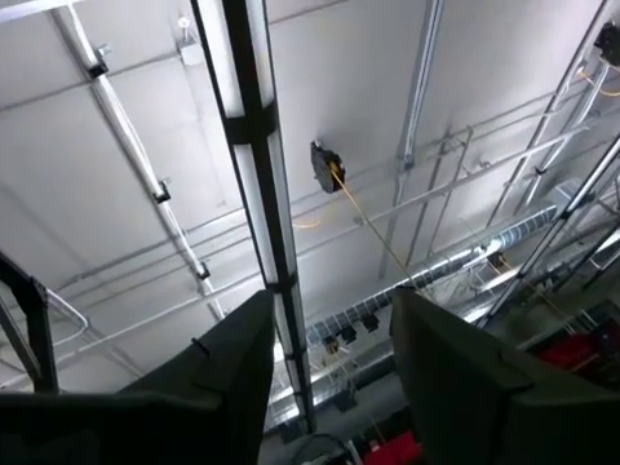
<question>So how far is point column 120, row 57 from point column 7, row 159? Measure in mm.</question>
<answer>715 millimetres</answer>
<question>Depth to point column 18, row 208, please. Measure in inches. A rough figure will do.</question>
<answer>80 inches</answer>
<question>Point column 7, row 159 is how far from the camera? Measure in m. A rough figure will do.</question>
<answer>1.83 metres</answer>
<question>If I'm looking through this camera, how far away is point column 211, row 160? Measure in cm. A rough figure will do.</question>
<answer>237 centimetres</answer>
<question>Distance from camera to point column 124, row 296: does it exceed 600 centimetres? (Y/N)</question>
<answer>N</answer>
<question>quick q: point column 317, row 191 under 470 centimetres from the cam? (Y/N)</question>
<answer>Y</answer>
